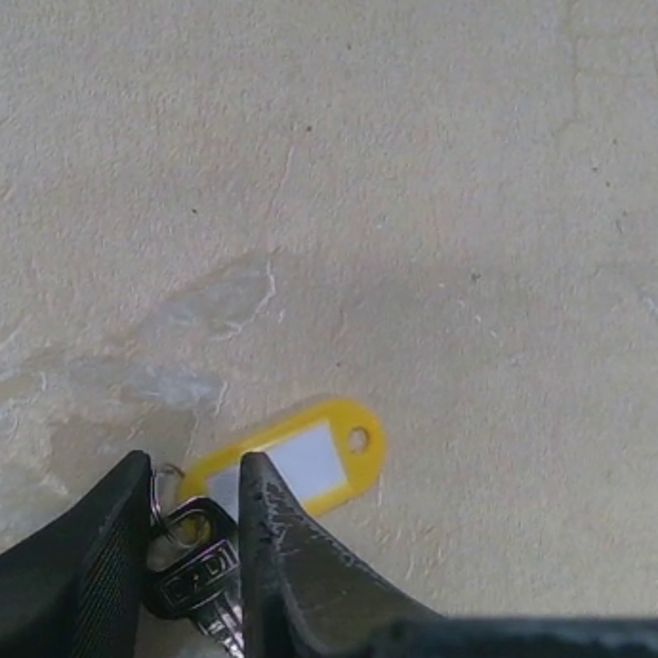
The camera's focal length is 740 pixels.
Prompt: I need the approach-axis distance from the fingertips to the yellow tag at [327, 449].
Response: approximately 0.012 m

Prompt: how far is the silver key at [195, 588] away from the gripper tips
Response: approximately 0.025 m

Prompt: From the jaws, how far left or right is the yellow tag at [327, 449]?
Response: 0.028 m right

